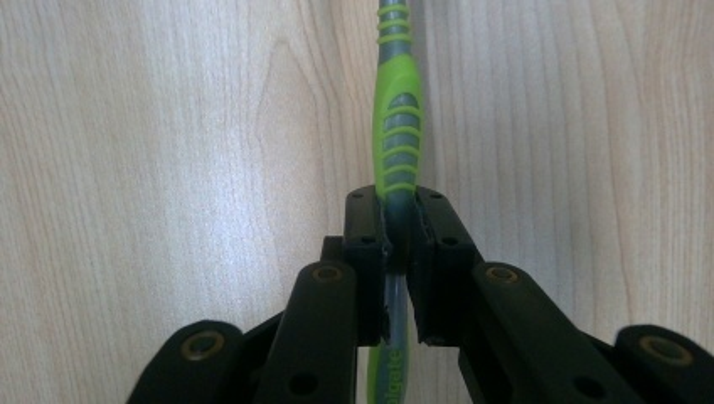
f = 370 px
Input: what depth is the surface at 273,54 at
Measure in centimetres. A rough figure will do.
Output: 13 cm.
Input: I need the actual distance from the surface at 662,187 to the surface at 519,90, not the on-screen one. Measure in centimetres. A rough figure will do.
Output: 7 cm.
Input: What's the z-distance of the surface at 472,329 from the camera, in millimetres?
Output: 72 mm.
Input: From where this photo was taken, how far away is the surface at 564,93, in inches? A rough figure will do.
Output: 5 in.
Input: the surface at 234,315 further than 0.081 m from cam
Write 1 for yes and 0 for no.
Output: 1
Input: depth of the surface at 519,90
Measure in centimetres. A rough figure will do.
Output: 13 cm.
